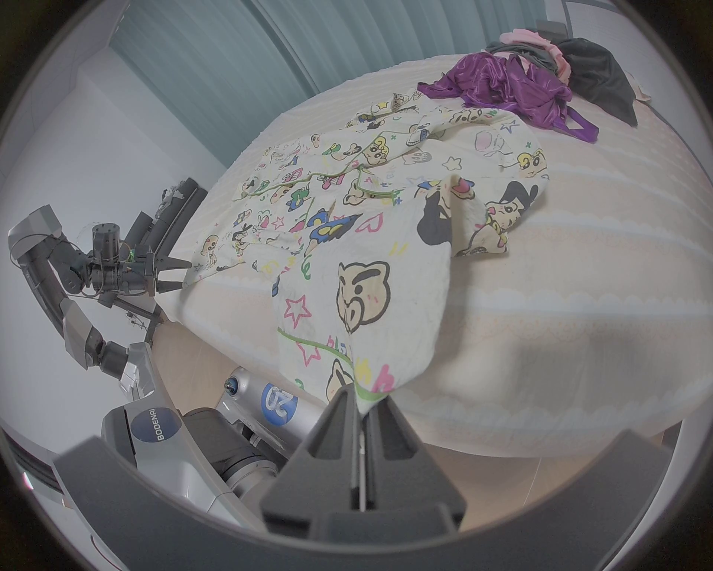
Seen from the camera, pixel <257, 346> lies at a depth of 186 millimeters.
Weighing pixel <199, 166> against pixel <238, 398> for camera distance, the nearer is pixel <238, 398>.
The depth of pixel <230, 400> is 380 millimeters.
